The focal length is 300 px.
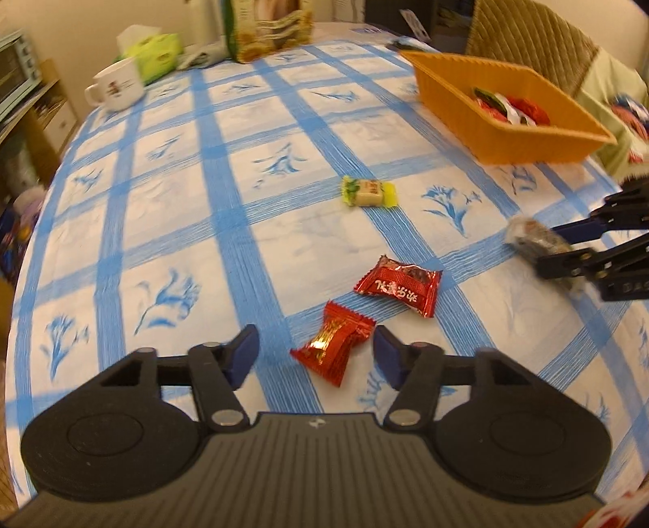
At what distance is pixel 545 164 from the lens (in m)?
0.285

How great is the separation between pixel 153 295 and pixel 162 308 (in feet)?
0.049

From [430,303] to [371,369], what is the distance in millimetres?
55

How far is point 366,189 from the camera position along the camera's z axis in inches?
9.43

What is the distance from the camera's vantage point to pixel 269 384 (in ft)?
0.545

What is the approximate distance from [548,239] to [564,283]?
4.1cm

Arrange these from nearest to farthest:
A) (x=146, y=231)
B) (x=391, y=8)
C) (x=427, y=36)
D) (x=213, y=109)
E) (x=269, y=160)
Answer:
(x=146, y=231), (x=269, y=160), (x=213, y=109), (x=427, y=36), (x=391, y=8)

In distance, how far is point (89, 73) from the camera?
82.3cm

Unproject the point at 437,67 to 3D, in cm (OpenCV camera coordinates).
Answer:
(16.9, -26.4, 33.9)

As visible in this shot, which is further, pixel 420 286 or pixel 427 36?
pixel 427 36

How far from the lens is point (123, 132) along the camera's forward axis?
36.3 cm

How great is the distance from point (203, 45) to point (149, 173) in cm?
49.9

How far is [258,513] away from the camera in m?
0.035

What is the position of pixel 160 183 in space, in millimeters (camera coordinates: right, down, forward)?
(-161, -75, 278)

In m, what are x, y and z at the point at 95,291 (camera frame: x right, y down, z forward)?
(-0.187, 0.029, 0.206)

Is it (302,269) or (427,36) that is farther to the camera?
(427,36)

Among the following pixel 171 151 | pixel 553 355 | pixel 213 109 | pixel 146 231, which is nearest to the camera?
pixel 553 355

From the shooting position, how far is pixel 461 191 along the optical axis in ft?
0.832

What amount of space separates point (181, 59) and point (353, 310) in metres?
0.637

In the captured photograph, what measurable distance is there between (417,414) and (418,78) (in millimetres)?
388

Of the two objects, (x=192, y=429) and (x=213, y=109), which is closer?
(x=192, y=429)

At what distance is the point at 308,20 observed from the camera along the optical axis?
1.628 feet

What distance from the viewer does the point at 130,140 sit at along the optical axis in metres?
0.345
